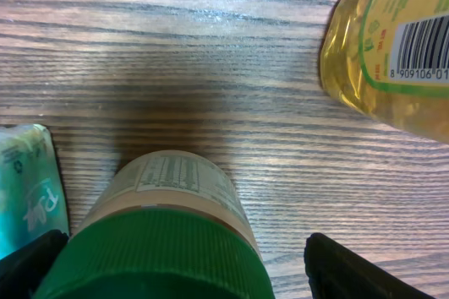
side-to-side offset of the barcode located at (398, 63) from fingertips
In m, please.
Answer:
0.061 meters right or so.
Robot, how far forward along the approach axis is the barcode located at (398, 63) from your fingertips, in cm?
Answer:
Roughly 1.2 centimeters.
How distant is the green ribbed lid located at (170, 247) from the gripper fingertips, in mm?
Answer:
The green ribbed lid located at (170, 247) is 34 millimeters away.
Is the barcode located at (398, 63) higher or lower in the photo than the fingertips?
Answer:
The barcode located at (398, 63) is higher in the photo.
